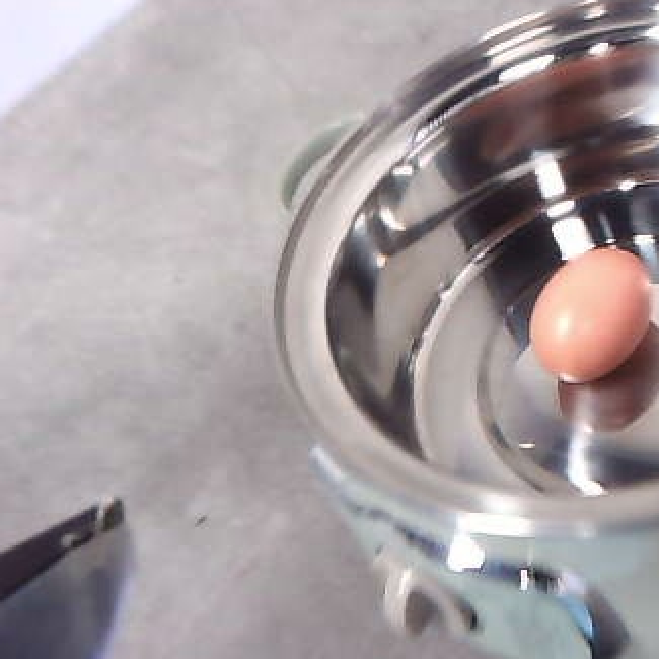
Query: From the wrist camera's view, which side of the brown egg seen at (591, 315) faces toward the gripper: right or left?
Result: left
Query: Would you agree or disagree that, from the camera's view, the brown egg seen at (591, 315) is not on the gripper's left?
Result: agree
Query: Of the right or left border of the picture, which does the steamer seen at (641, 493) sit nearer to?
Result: right
